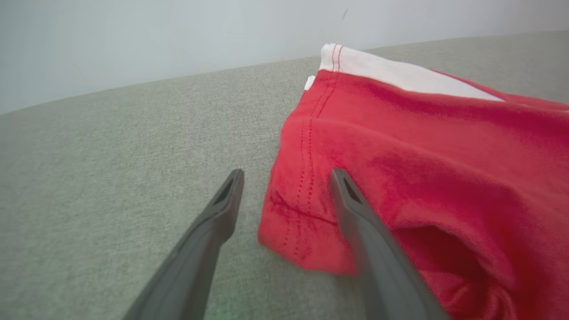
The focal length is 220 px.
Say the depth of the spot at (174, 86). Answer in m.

Roughly 0.214 m.

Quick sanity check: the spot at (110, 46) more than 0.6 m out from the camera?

no

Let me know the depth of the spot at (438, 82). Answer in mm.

Roughly 161 mm from the viewpoint.

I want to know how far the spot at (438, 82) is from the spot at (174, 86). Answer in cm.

Close to 23.7 cm.

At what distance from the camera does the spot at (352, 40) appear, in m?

It's roughly 0.424 m from the lens.

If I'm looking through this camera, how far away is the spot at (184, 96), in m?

0.197 m from the camera.

